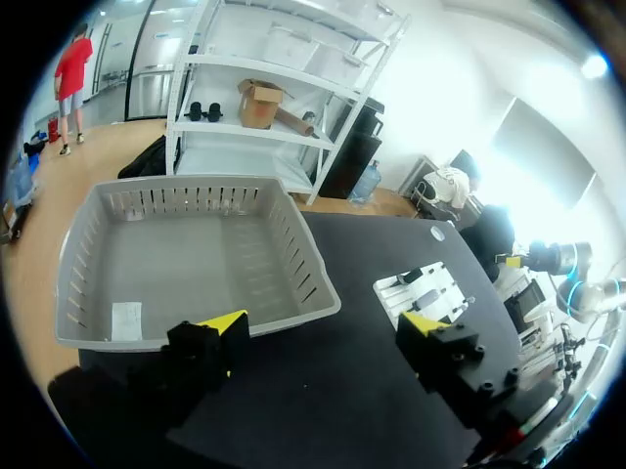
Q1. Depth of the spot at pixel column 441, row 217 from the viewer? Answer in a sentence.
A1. The range from the camera to the spot at pixel column 441, row 217 is 1.81 m.

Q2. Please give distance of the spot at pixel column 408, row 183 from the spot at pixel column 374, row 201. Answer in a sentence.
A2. The distance from the spot at pixel column 408, row 183 to the spot at pixel column 374, row 201 is 0.76 m.

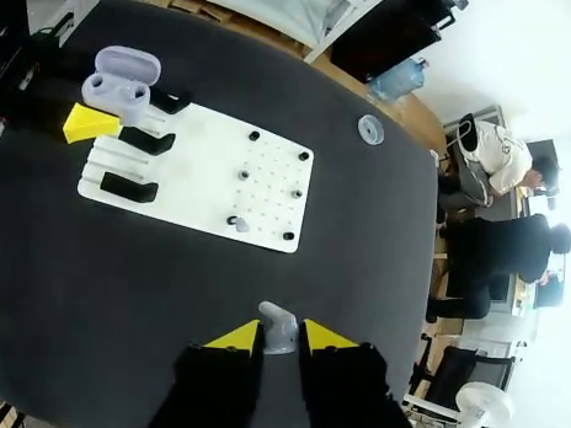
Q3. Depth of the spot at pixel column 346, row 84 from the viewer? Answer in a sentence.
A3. The range from the camera to the spot at pixel column 346, row 84 is 1.56 m.

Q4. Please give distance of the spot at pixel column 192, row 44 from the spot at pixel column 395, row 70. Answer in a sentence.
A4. The distance from the spot at pixel column 192, row 44 to the spot at pixel column 395, row 70 is 1.60 m.

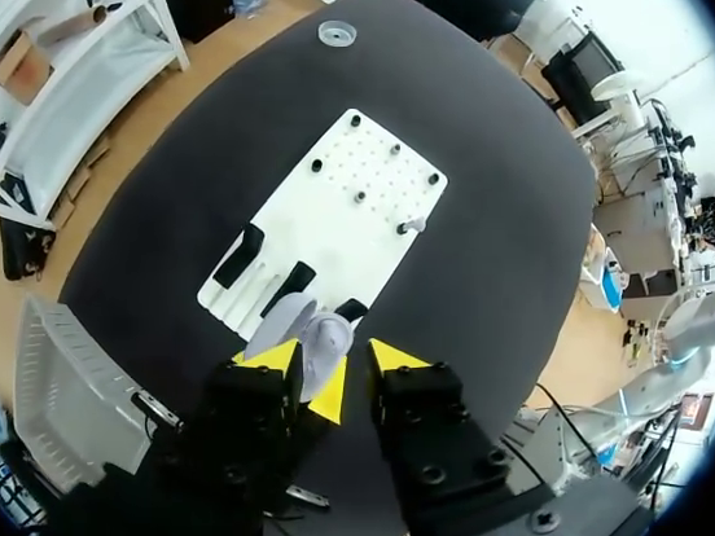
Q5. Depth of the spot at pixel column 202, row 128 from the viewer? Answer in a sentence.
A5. The range from the camera to the spot at pixel column 202, row 128 is 0.27 m.

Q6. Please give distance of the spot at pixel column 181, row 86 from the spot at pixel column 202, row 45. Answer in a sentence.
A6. The distance from the spot at pixel column 181, row 86 to the spot at pixel column 202, row 45 is 0.32 m.

